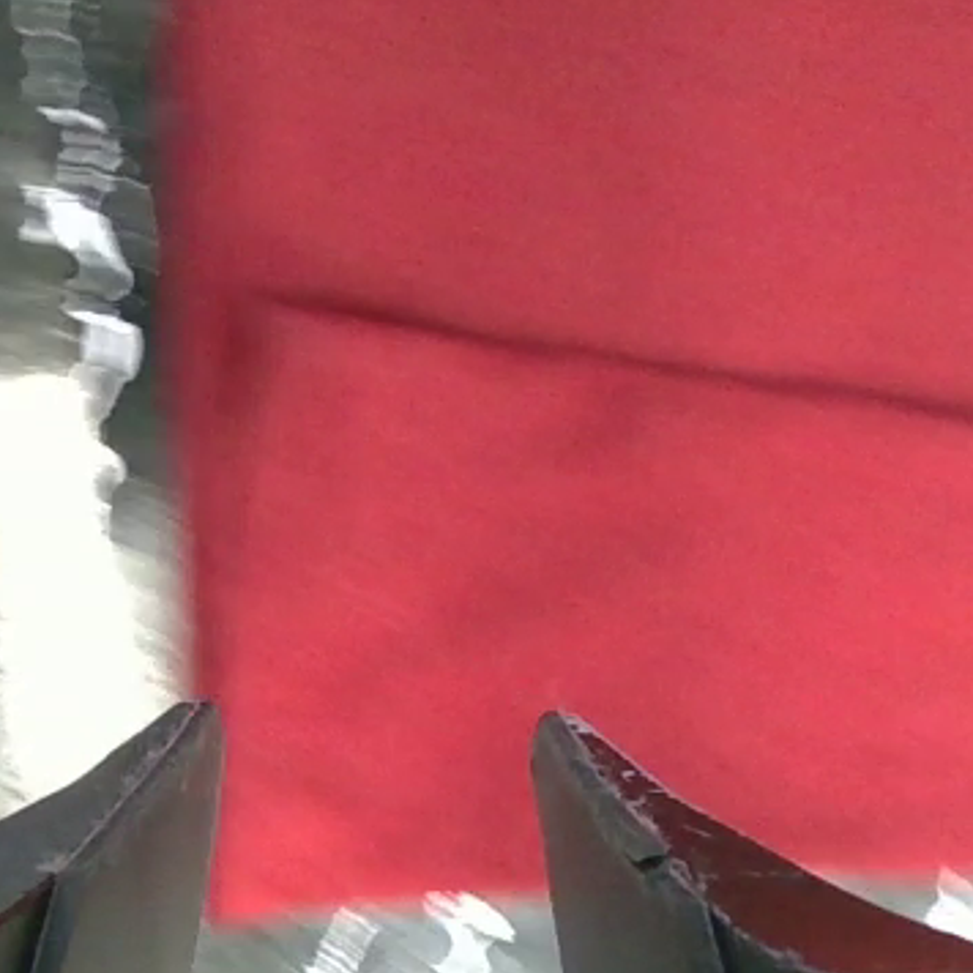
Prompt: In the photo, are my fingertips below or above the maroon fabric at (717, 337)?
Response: Below.

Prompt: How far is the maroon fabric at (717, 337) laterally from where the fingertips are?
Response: Right: 2.7 in.

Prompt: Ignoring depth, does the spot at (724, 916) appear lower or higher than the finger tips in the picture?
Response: Lower.

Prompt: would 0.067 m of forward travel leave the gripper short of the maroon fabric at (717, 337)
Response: Yes.

